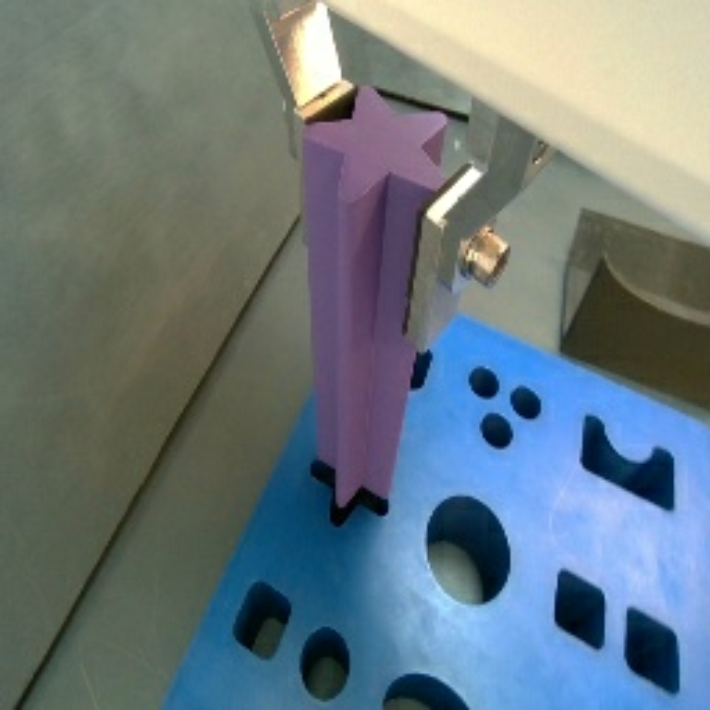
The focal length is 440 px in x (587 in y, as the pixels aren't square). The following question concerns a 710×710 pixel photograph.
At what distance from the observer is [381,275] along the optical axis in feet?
0.465

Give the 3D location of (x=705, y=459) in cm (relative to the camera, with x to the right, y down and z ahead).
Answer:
(20.9, 4.4, 25.0)

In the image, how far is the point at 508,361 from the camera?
280 millimetres

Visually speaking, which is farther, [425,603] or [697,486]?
[697,486]

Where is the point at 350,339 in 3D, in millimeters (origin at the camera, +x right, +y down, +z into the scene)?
(1, -5, 146)

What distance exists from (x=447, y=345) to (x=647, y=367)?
6.60 inches

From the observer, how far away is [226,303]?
0.343 metres

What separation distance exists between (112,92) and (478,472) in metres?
0.300

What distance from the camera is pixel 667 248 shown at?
0.368 m

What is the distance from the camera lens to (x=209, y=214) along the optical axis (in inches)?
13.33

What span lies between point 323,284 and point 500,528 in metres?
0.148

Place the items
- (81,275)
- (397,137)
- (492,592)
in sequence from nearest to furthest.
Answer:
(397,137)
(492,592)
(81,275)

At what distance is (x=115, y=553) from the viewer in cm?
26.7

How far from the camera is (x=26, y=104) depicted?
9.95 inches

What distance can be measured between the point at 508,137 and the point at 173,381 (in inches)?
10.42

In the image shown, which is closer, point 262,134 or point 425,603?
point 425,603

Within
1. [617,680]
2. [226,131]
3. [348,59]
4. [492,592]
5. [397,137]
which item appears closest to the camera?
[397,137]

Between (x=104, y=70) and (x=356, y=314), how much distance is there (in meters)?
0.260

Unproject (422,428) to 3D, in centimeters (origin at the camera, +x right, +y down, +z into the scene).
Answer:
(4.5, 3.1, 25.5)

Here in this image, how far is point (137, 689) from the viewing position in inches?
9.18

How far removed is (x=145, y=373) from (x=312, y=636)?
172 mm

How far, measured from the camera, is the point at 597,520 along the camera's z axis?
23.1 cm

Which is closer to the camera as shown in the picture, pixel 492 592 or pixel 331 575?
pixel 331 575
